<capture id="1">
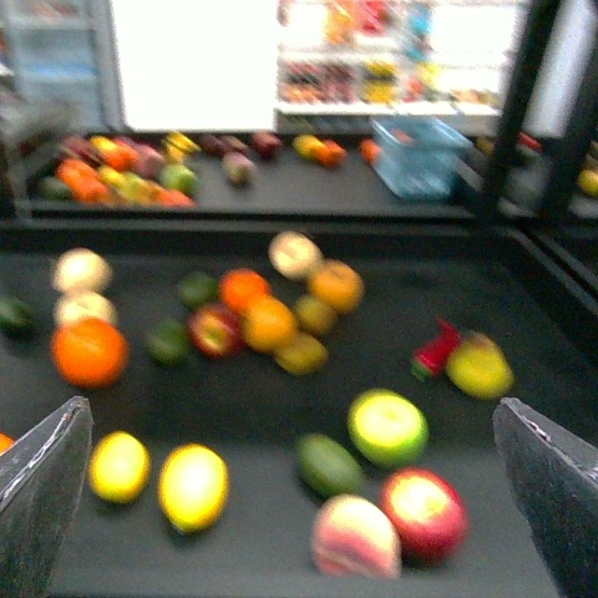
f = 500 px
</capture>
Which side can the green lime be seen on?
left
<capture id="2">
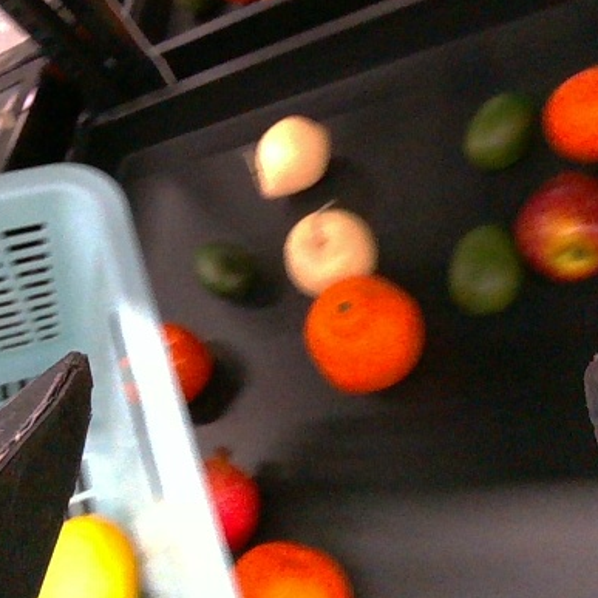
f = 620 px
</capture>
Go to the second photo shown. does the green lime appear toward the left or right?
right
